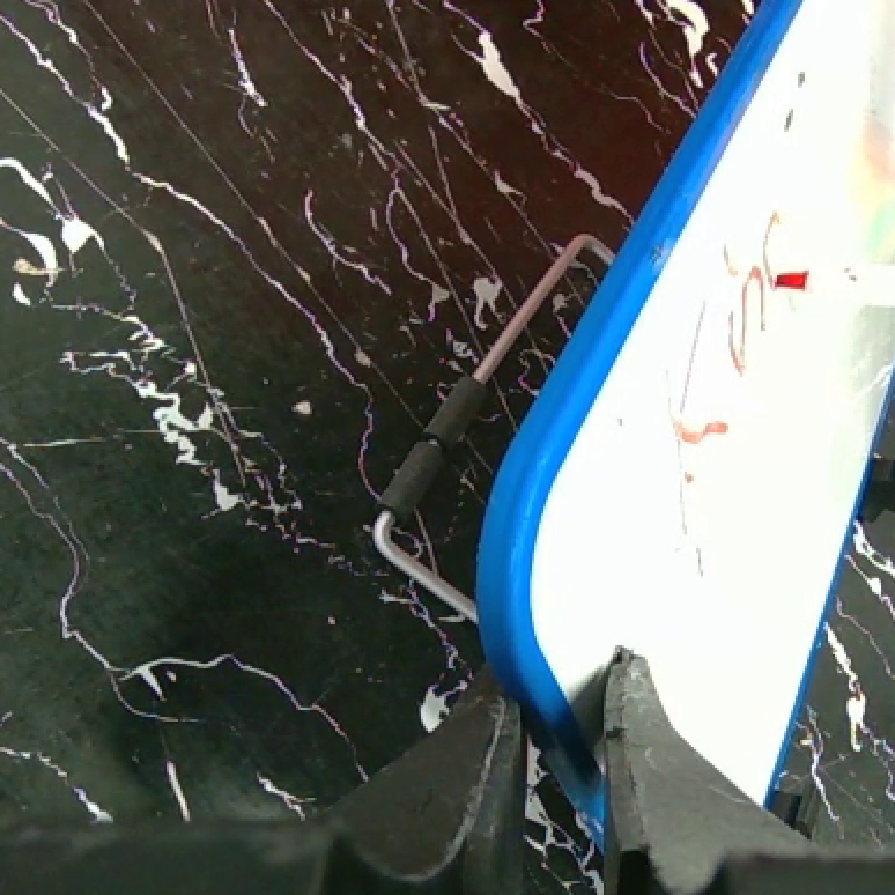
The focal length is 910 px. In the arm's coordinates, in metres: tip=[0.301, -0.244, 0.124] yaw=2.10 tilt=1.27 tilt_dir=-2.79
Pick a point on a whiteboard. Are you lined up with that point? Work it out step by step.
Whiteboard: pixel (676, 493)
Going straight down, the gripper lands at: (558, 678)
Gap right in the image ≈ 0.014 m
Gap up in the image ≈ 0.031 m
Image right, in the arm's axes = (cos(yaw), sin(yaw)) = (cos(2.10), sin(2.10)) = (-0.505, 0.863)
Image up, in the arm's axes = (-sin(yaw), cos(yaw)) = (-0.863, -0.505)
Move = gap right · image right + gap up · image up = 0.014 · (-0.505, 0.863) + 0.031 · (-0.863, -0.505) = (-0.034, -0.004) m
Target = tip + move = (0.301, -0.244) + (-0.034, -0.004) = (0.267, -0.248) m
Length of the move = √((-0.034)² + (-0.004)²) = 0.034 m
Lined up (within 0.02 m)? 0.034 ≥ 0.02, so no
